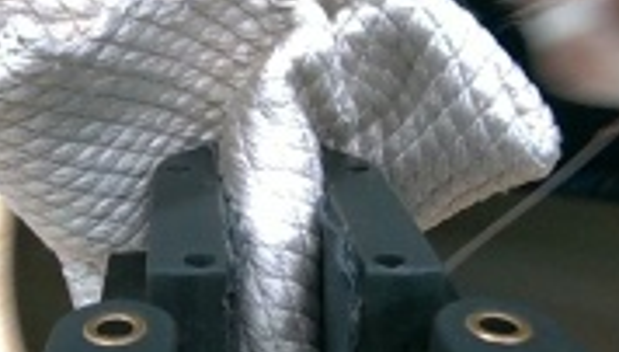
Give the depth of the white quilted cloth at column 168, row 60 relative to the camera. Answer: Approximately 10.5 centimeters.
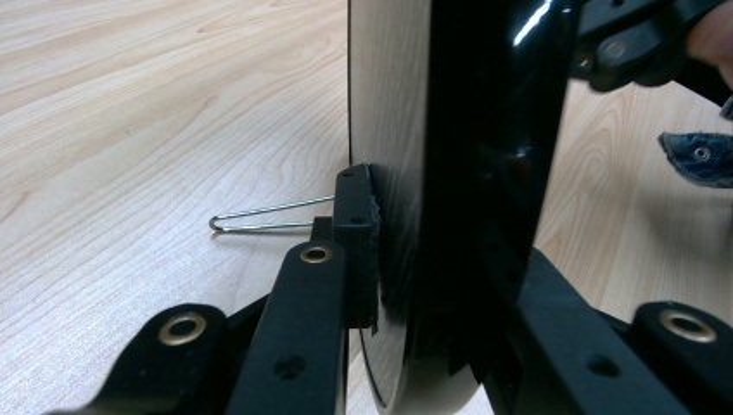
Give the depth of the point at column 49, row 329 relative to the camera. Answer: Approximately 15.2 centimeters.
